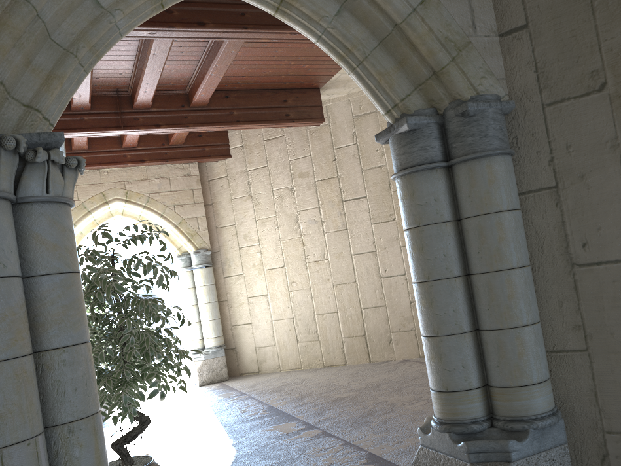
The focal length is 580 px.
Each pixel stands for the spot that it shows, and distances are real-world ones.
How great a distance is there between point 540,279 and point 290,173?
537 centimetres

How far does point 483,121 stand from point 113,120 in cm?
455

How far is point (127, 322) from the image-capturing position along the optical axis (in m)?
2.89

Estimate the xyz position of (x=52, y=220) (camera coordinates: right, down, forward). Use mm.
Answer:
(-819, -40, 1856)

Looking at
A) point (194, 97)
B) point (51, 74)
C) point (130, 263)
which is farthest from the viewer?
point (194, 97)

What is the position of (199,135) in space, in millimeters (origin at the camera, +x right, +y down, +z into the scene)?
(-1475, -1295, 7779)

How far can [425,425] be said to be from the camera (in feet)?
8.47

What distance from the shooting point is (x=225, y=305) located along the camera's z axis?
7915mm

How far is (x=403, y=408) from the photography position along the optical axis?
4583 mm

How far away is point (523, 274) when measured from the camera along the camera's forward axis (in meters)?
2.30

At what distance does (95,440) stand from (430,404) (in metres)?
3.29

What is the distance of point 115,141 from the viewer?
7.36 metres

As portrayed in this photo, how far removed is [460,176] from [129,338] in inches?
73.9

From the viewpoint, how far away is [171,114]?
20.2ft

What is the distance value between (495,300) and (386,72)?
1026 mm

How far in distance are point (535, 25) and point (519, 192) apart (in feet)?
2.25

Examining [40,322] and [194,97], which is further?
[194,97]

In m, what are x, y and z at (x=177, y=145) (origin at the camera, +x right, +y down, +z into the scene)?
(-1.73, -1.14, 7.65)

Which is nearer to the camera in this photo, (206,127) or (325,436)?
(325,436)

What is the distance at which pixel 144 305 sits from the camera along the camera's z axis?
118 inches

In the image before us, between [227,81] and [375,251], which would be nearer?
[227,81]

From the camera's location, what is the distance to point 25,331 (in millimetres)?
1692

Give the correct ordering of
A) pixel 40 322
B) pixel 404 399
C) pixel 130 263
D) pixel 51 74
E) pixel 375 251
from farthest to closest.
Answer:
pixel 375 251
pixel 404 399
pixel 130 263
pixel 51 74
pixel 40 322
